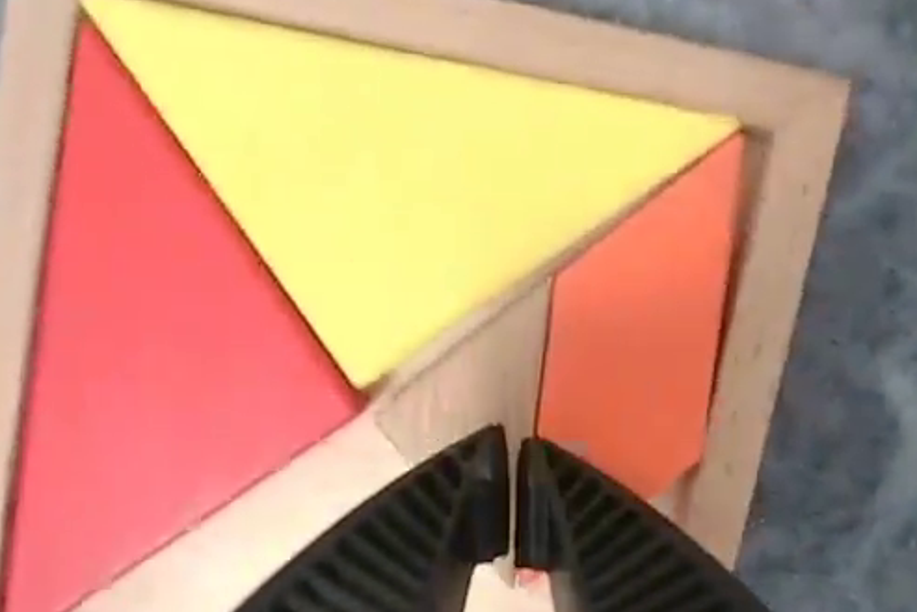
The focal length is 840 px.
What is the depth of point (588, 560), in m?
0.10
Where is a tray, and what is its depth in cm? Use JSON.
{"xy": [465, 21], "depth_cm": 11.9}
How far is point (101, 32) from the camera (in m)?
0.12
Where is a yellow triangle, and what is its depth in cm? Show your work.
Pixel: (391, 173)
Edge pixels: (345, 374), (410, 54)
Apparent size = √((410 - 345)² + (374 - 54)²) = 327 px
True size ≈ 4.7 cm
Distance from the camera = focal length × true size / apparent size = 840 × 4.7 / 327 = 12.1 cm
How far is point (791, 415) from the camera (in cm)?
13.6
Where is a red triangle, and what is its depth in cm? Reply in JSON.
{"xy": [149, 341], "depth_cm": 12.4}
